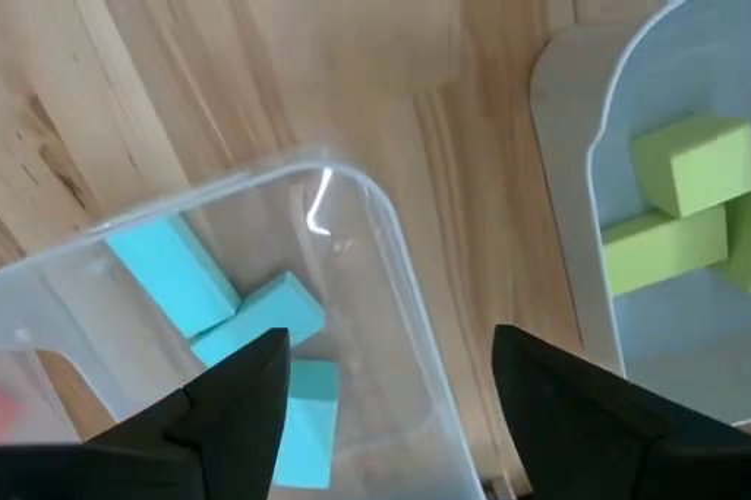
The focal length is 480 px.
[request] By how much, and which way, is the lime green block at (696,155) off to the side of the gripper? Roughly is fine.
[reply] right: 12 cm
[request] Along the tool's pointing axis, how far past the tip is the lime green block at (696,155)? Roughly is fine.
[reply] approximately 9 cm
